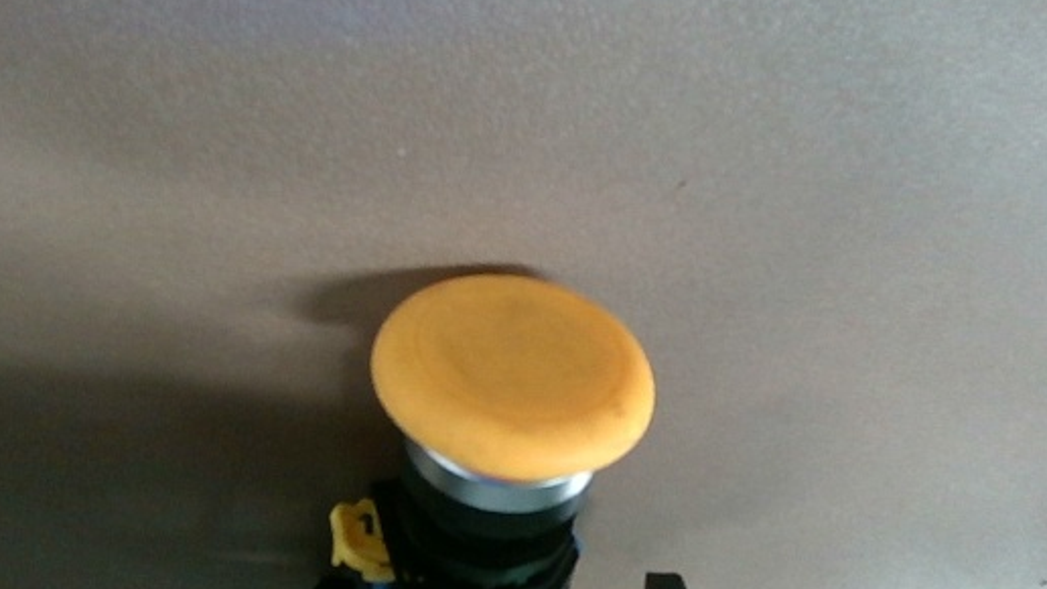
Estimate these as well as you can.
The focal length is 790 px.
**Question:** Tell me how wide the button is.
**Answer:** ~3.7 centimetres

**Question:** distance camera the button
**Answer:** ~10.0 centimetres

